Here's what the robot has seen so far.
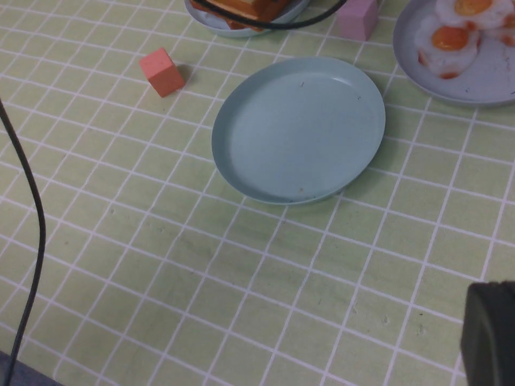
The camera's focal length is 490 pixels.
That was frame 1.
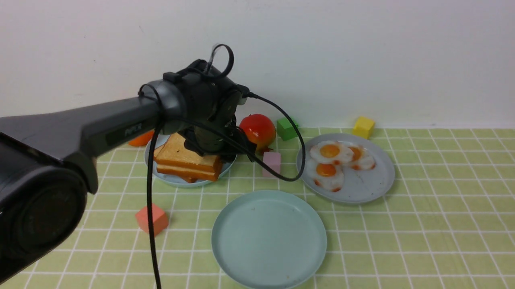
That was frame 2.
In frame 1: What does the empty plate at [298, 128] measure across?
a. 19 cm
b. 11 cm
a
